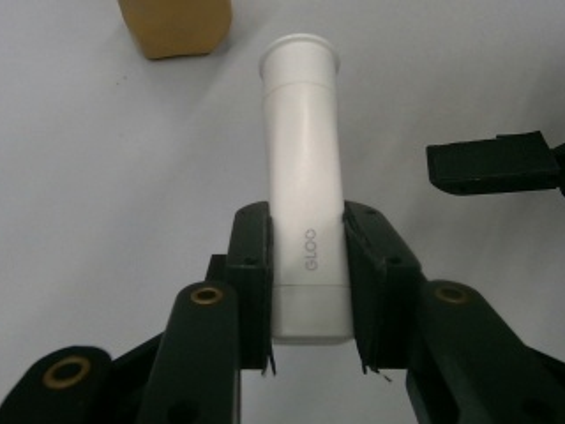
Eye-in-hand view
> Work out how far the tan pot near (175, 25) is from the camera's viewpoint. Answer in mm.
around 216 mm
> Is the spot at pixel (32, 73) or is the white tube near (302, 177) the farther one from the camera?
the spot at pixel (32, 73)
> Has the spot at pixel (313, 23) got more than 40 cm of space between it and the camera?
no
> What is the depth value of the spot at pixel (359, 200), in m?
around 0.218 m
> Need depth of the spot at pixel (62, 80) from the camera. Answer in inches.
around 9.2 in
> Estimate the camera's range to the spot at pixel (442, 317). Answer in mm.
around 63 mm
